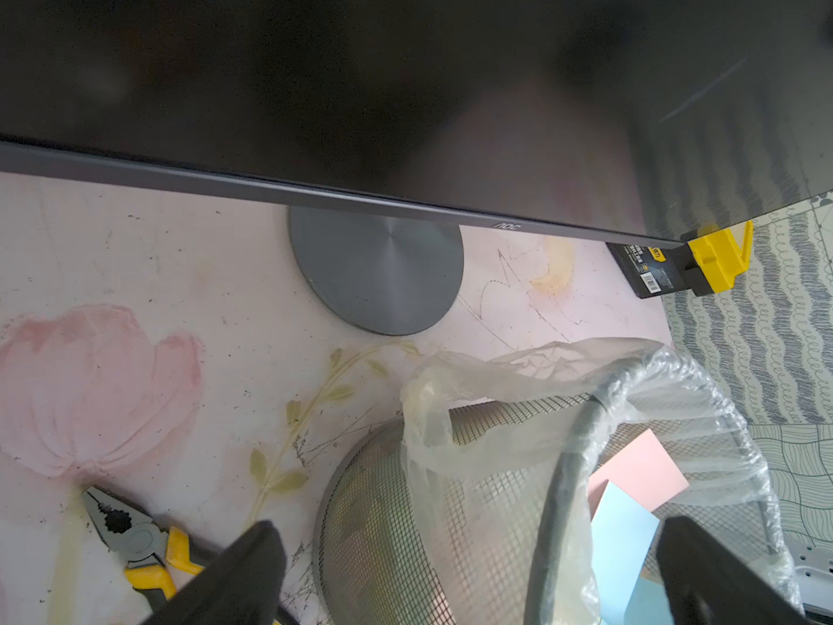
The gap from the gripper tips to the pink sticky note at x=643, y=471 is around 21.2 cm.
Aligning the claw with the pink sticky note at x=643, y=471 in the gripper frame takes 11.5 cm to the right and 11.9 cm down.
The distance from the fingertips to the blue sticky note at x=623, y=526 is 21.0 cm.
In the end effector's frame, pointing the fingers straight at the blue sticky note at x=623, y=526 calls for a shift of 10.0 cm to the right and 14.6 cm down.
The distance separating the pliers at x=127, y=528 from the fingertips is 27.4 cm.
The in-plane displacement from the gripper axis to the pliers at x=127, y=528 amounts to 21.5 cm to the left and 13.4 cm down.
